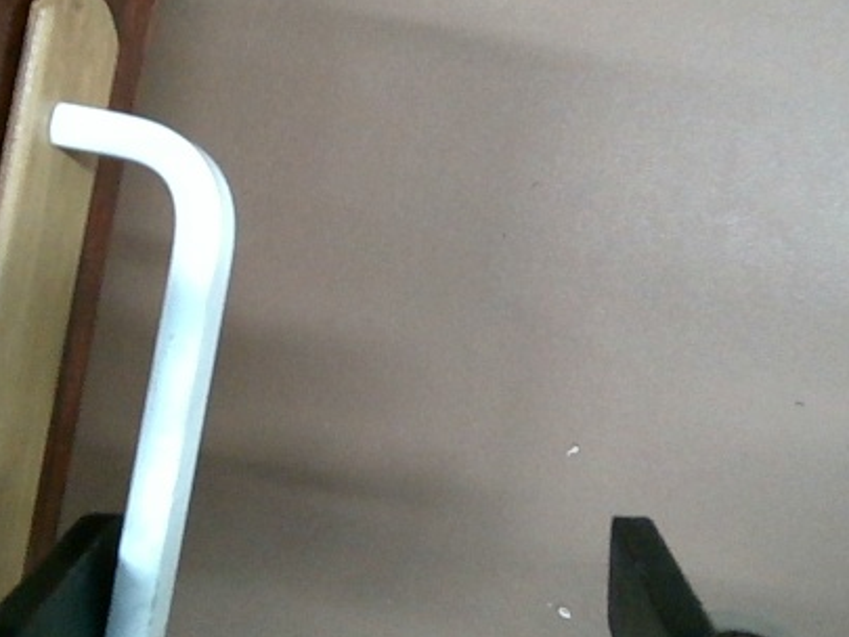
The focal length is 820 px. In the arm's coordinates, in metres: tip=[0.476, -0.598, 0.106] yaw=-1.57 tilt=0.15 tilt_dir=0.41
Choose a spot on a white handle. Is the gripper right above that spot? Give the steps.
White handle: pixel (86, 128)
Going straight down, the gripper lands at: (413, 449)
Error right in the picture ≈ -0.044 m
Error up in the picture ≈ 0.082 m
Picture right, in the arm's axes = (cos(yaw), sin(yaw)) = (cos(-1.57), sin(-1.57)) = (0.001, -1.000)
Picture up, in the arm's axes = (-sin(yaw), cos(yaw)) = (1.000, 0.001)
Move = error right × picture right + error up × picture up = -0.044 × (0.001, -1.000) + 0.082 × (1.000, 0.001) = (0.082, 0.044) m
Goal = tip + move = (0.476, -0.598) + (0.082, 0.044) = (0.558, -0.554) m
Distance to move = √(0.082² + 0.044²) = 0.093 m
Lined up (within 0.02 m)? 0.093 ≥ 0.02, so no
